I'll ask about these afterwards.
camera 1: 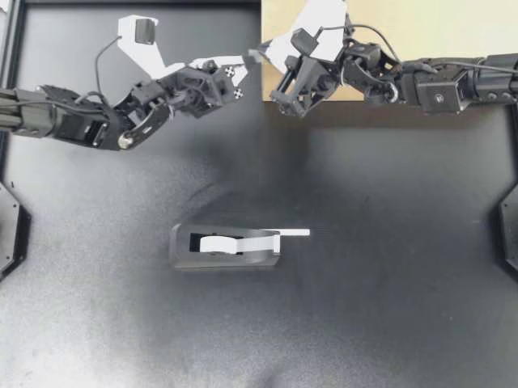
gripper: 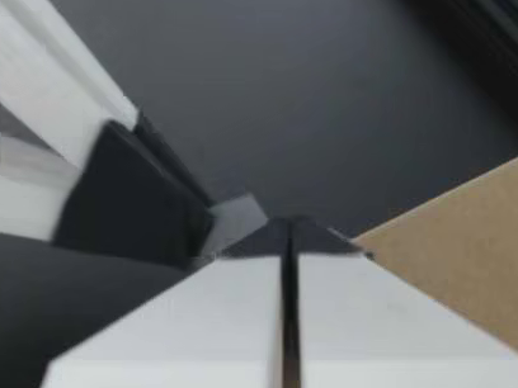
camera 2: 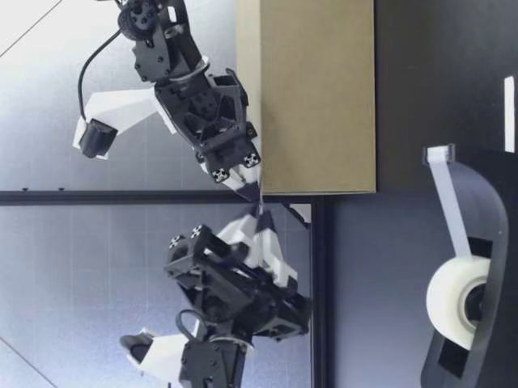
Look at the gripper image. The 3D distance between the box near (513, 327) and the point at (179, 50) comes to twenty-three centimetres.
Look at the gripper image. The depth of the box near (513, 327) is fifteen centimetres.
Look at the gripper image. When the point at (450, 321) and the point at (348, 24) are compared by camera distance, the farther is the point at (348, 24).
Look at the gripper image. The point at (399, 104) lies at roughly thirty-four centimetres from the camera.
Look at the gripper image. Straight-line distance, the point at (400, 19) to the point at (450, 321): twenty-nine centimetres.
